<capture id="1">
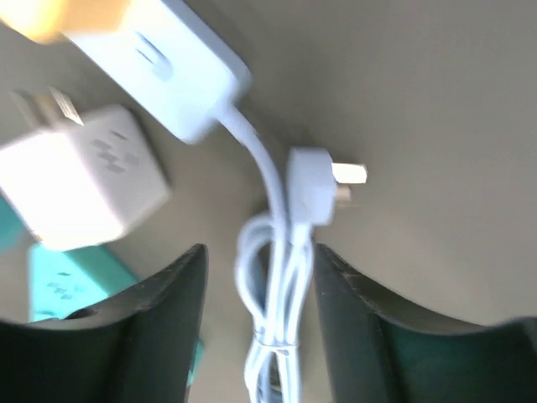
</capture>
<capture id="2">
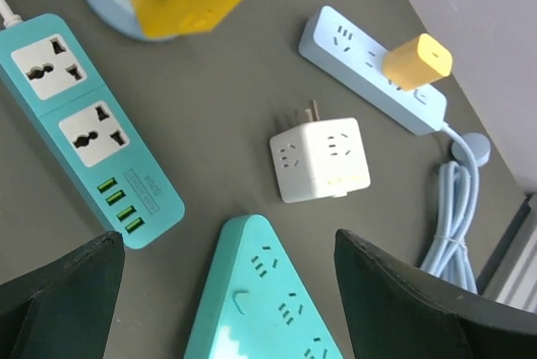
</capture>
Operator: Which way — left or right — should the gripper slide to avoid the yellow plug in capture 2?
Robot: Left
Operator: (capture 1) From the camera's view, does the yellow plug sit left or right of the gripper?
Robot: Left
